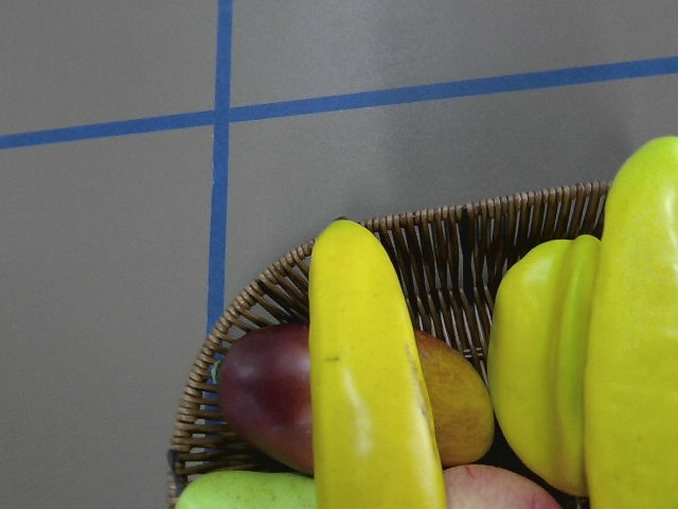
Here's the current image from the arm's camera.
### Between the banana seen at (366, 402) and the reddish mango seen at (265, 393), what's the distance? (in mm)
roughly 74 mm

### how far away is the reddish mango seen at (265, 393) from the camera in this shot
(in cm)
That's 20.8 cm.

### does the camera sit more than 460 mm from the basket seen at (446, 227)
no

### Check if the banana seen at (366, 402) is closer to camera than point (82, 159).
yes

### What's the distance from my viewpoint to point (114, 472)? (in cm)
It's roughly 27.5 cm from the lens.

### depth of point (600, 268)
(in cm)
The depth is 16.8 cm.

